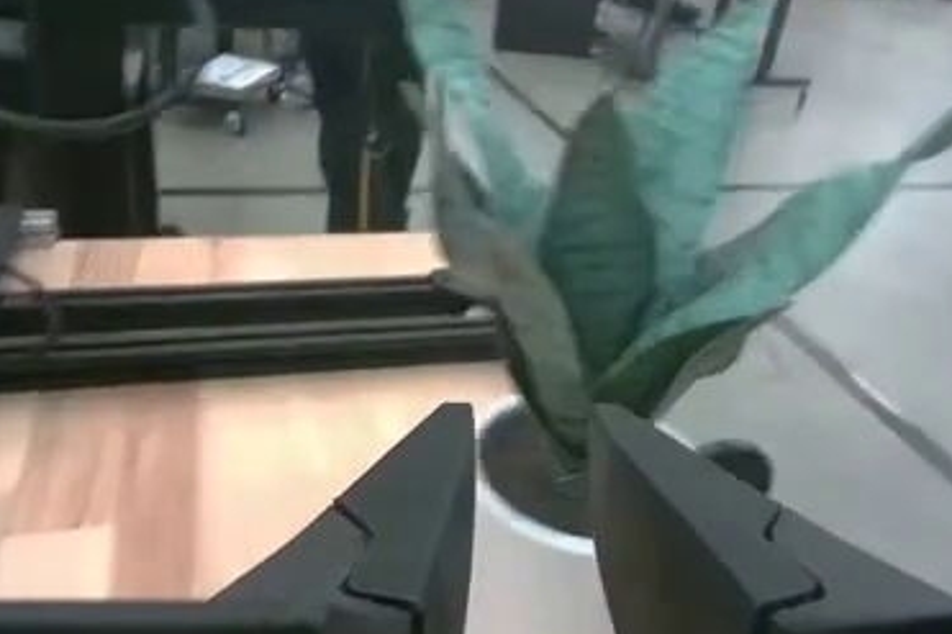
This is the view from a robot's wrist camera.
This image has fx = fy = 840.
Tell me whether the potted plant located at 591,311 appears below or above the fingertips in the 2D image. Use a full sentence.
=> In the 2D image, the potted plant located at 591,311 is above the fingertips.
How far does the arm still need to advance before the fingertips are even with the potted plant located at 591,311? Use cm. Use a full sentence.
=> Counting only the direction the gripper points, the potted plant located at 591,311 is ahead of the jaw tips by 15 cm.
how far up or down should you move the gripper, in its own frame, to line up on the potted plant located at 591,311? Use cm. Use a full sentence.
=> For the arm to point straight at the potted plant located at 591,311, its up/down shift in the gripper's own frame is 4 cm down.
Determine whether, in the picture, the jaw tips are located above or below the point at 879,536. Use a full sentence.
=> In the picture, the jaw tips are above the point at 879,536.
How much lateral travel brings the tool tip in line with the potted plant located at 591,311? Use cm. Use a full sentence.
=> The TCP must translate sideways to align with the potted plant located at 591,311, by 3 cm to the right.
